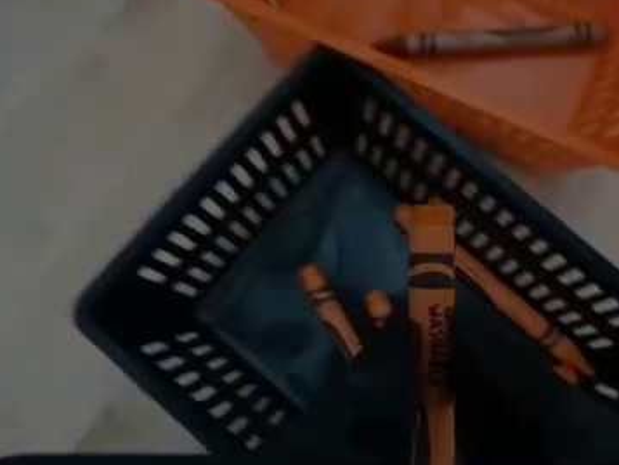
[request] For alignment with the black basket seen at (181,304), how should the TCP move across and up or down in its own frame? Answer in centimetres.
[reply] left 8.0 cm, then down 3.3 cm
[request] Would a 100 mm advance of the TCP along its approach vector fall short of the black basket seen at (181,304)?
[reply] nope
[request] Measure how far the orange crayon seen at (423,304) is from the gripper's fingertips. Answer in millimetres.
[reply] 14 mm
